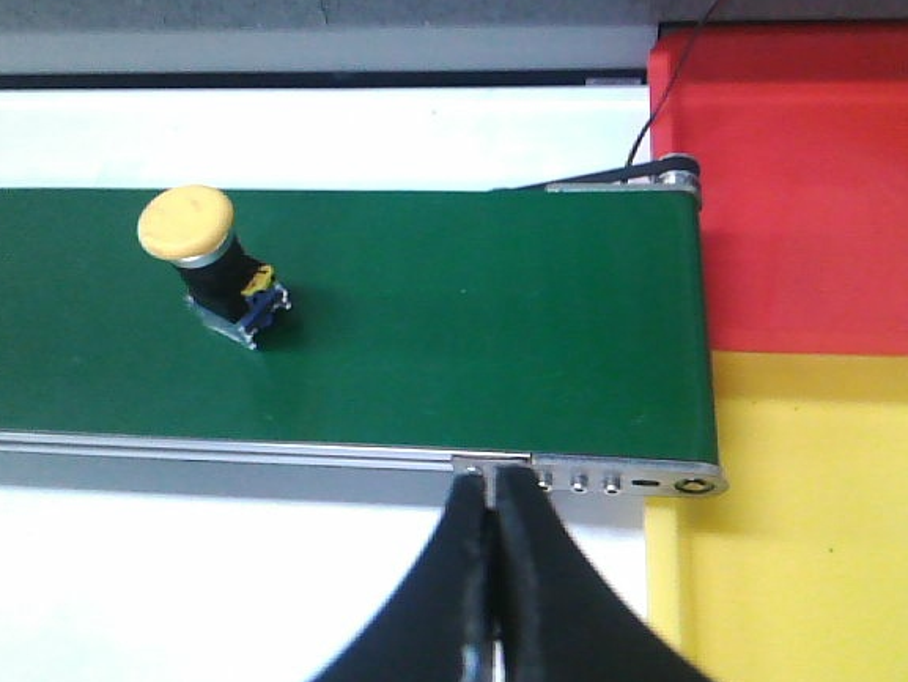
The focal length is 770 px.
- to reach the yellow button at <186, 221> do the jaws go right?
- no
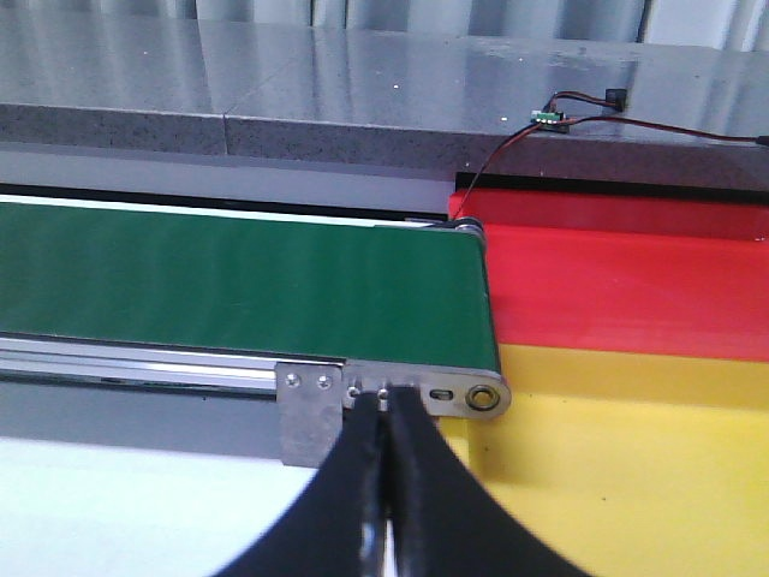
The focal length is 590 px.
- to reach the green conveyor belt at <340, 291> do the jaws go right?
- no
